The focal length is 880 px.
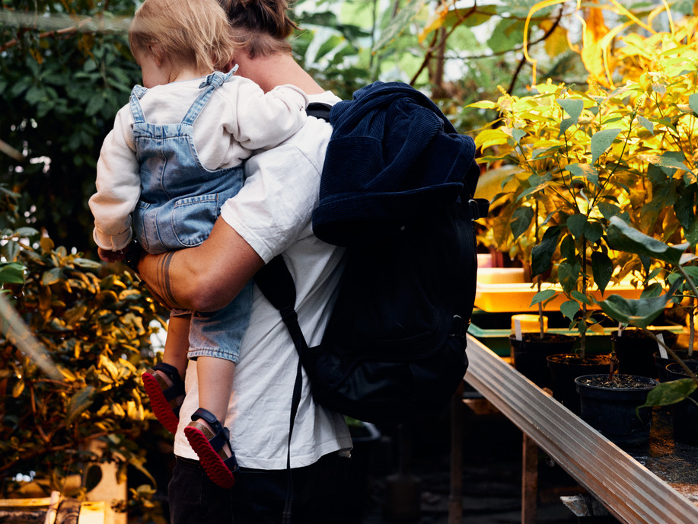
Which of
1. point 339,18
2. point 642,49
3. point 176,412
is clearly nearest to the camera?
point 176,412

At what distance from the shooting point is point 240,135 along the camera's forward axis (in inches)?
51.9

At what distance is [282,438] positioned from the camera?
131 centimetres

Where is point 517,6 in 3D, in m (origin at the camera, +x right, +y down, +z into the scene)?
(0.49, -0.74, 2.59)

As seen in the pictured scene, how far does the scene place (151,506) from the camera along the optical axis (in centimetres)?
227

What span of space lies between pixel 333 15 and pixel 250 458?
2544 mm

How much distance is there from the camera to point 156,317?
2.33 meters

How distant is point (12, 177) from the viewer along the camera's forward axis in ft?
9.58

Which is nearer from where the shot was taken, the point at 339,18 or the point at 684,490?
the point at 684,490

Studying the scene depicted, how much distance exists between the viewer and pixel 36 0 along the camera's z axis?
211cm

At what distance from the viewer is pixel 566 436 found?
150cm

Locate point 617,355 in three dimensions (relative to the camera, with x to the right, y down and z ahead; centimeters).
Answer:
(50, 18, 169)

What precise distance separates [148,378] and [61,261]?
0.80 metres

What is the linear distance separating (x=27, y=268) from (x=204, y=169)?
0.97 metres

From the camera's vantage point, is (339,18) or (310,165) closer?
(310,165)

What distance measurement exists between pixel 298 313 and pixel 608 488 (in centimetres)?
53

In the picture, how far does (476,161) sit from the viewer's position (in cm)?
155

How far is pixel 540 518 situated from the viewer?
2.13 metres

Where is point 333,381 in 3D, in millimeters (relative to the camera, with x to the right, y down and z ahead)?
(-24, 181, 1326)

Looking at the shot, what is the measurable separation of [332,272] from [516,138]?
0.45m

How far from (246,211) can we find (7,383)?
127 centimetres

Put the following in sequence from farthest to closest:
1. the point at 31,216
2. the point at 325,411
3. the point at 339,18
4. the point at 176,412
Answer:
the point at 339,18 → the point at 31,216 → the point at 176,412 → the point at 325,411

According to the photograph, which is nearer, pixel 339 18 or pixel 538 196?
pixel 538 196
